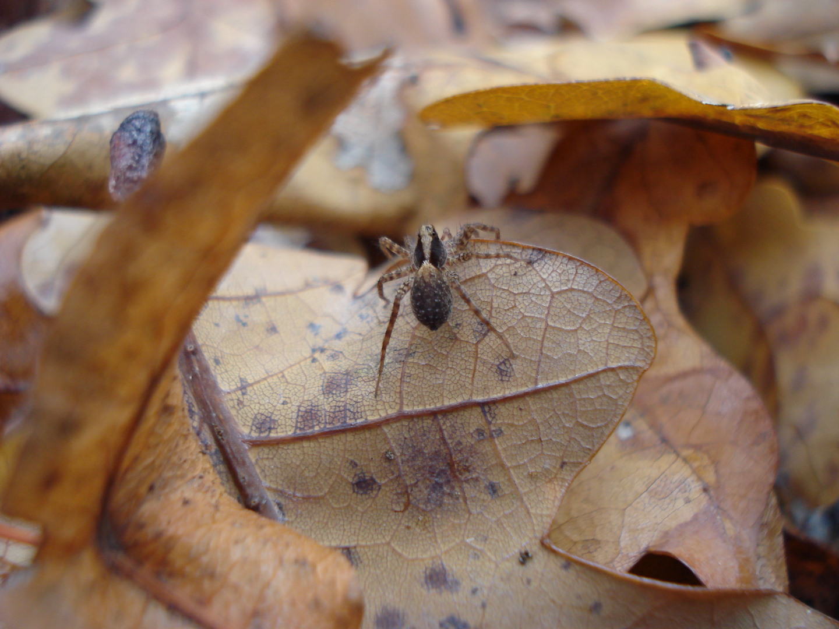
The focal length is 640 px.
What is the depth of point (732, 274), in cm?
6.1
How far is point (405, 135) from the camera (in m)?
0.07
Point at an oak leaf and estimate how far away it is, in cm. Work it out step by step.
Location: (684, 379)
Endpoints: (641, 124), (701, 580)
Span in pixels = √((701 − 641)² + (580 − 124)²) = 460 px
Actual span ≈ 3.5 cm
Distance from the camera = focal length × actual span / span in pixels = 640 × 3.5 / 460 = 4.9 cm
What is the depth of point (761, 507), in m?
0.04
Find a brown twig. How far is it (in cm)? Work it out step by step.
Location: (224, 428)
Endpoints: (184, 343), (272, 519)
Span in pixels = √((272 − 184)² + (519 − 343)²) = 197 px
Actual span ≈ 1.4 cm
Distance from the camera = focal length × actual span / span in pixels = 640 × 1.4 / 197 = 4.5 cm
